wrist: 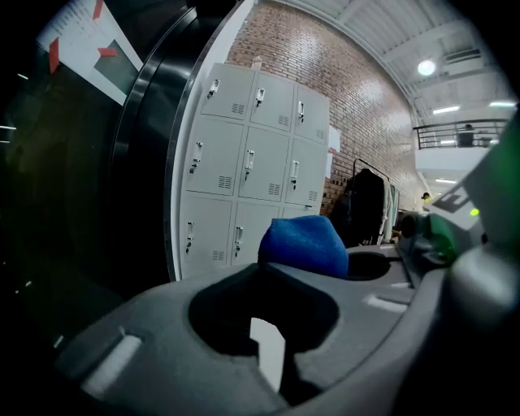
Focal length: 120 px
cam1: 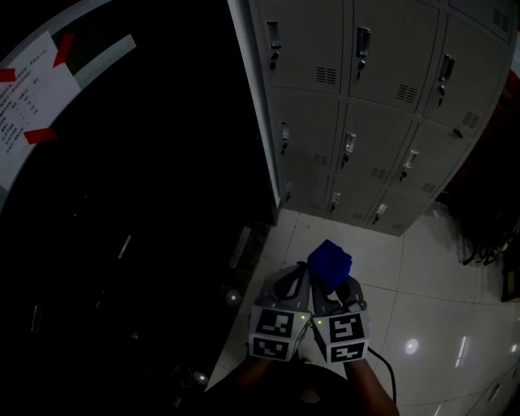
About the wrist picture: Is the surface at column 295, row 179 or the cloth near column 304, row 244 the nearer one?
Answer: Of the surface at column 295, row 179 and the cloth near column 304, row 244, the lower depth value goes to the cloth near column 304, row 244.
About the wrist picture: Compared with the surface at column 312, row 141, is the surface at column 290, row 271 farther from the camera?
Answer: No.
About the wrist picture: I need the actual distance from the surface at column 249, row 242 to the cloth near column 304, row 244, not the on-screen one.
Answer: From the surface at column 249, row 242 to the cloth near column 304, row 244 it is 0.665 m.
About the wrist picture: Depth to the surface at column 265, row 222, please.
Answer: Seen from the camera, the surface at column 265, row 222 lies at a depth of 0.734 m.
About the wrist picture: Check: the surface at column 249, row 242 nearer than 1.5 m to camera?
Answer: Yes.
